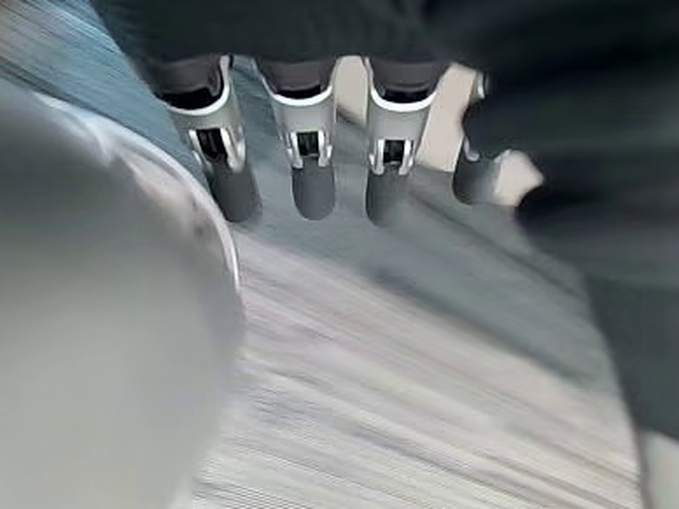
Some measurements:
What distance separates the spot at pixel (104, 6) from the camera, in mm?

86 millimeters

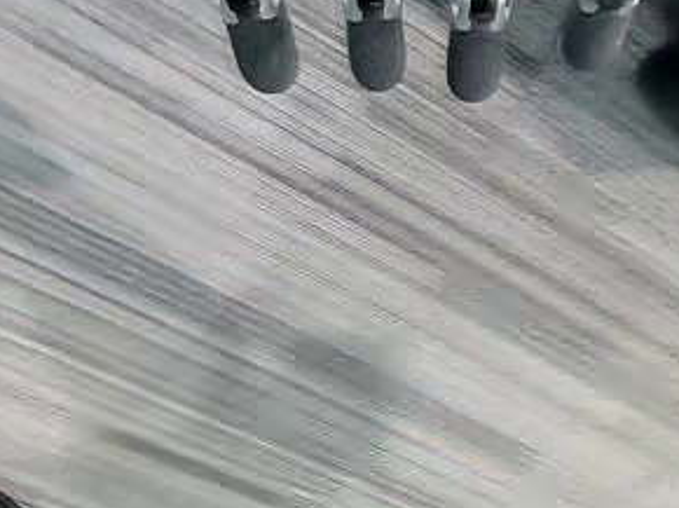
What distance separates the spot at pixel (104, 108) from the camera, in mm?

531 millimeters

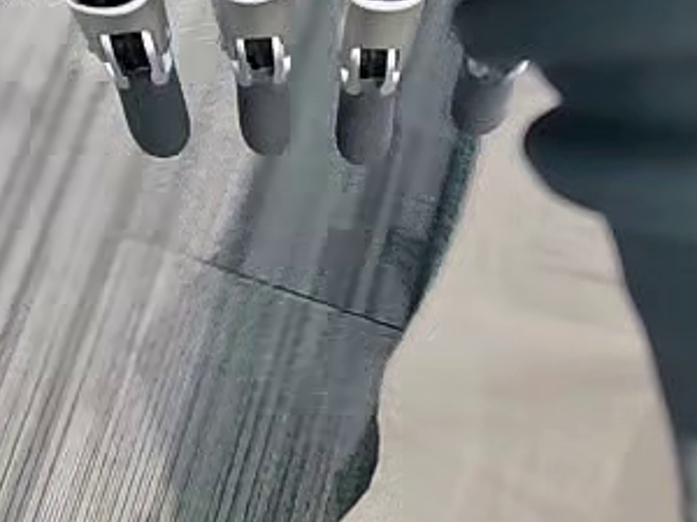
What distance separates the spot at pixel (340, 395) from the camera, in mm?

618 millimeters

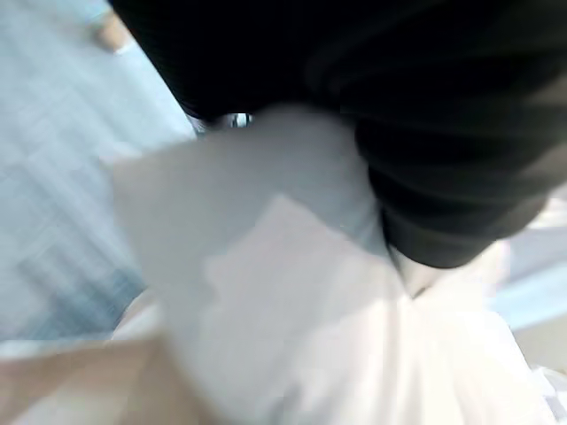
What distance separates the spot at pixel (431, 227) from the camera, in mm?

81 millimeters

